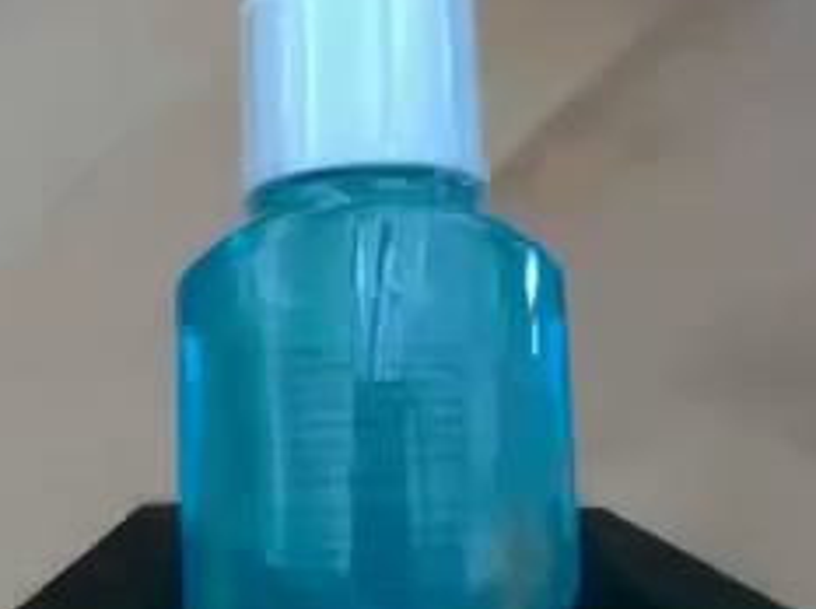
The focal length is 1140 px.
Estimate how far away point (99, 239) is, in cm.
19.3
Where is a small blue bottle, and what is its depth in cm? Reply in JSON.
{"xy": [369, 460], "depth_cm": 8.7}
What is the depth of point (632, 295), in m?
0.20
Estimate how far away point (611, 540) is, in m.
0.10
